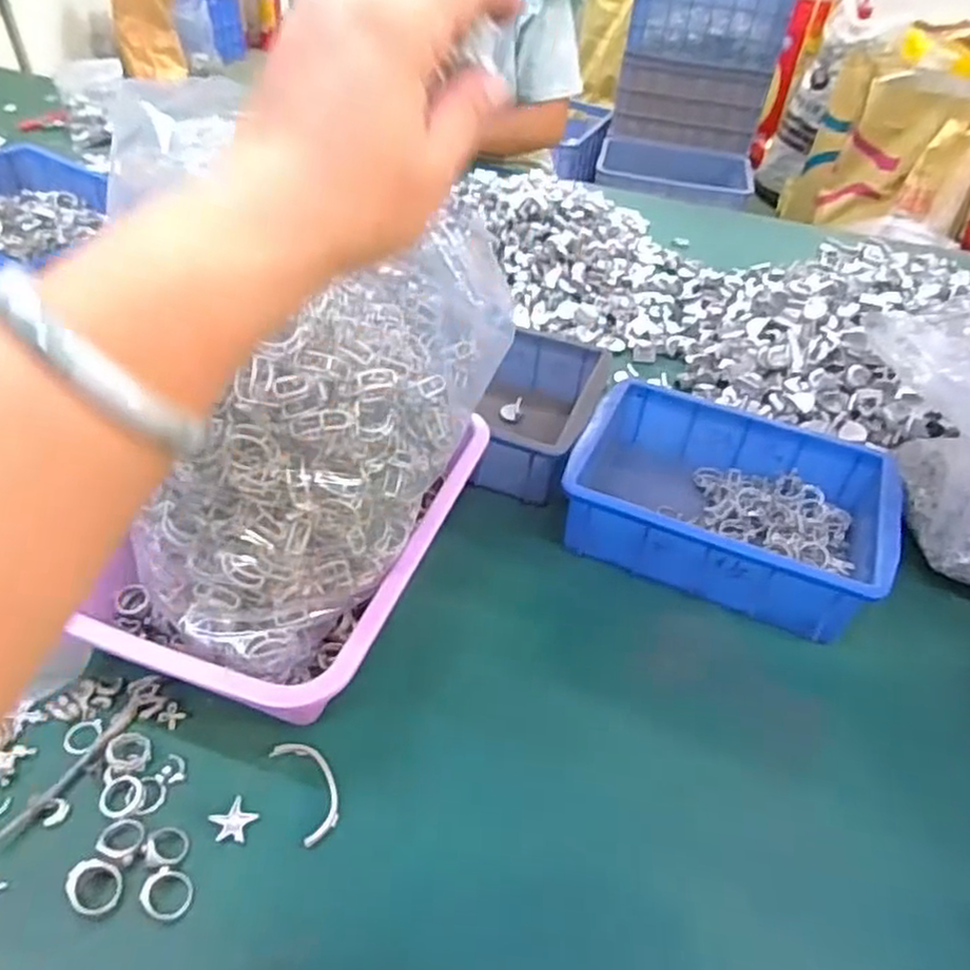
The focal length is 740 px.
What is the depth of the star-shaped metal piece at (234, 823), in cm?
42.6
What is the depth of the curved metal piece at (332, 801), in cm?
44.3
